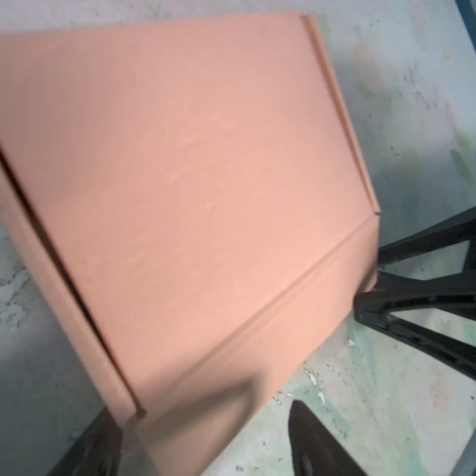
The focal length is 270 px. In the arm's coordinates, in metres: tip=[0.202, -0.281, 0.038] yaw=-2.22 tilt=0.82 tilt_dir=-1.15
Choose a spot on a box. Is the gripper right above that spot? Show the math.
Box: pixel (158, 147)
Where the gripper would land: (200, 415)
Error right in the image ≈ -0.023 m
Error up in the image ≈ 0.080 m
Image right, in the arm's axes = (cos(yaw), sin(yaw)) = (cos(-2.22), sin(-2.22)) = (-0.605, -0.797)
Image up, in the arm's axes = (-sin(yaw), cos(yaw)) = (0.797, -0.605)
Move = error right * image right + error up * image up = -0.023 * (-0.605, -0.797) + 0.080 * (0.797, -0.605) = (0.078, -0.030) m
Target = tip + move = (0.202, -0.281) + (0.078, -0.030) = (0.280, -0.311) m
Distance to move = sqrt(0.078^2 + (-0.030)^2) = 0.084 m
Lined up (within 0.02 m)? 0.084 >= 0.02, so no
